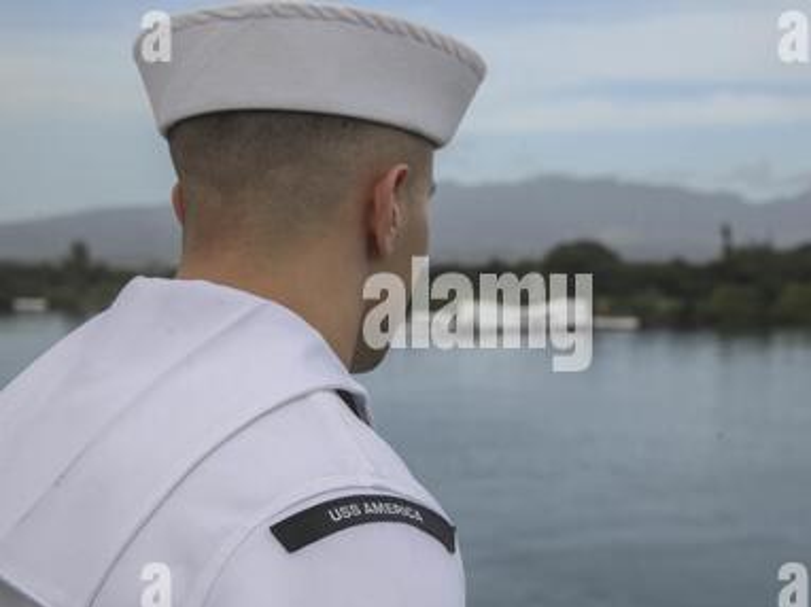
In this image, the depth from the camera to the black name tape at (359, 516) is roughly 4.5 feet.
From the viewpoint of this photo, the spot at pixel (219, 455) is 4.5 feet away.
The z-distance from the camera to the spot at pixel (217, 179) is 5.1 feet.
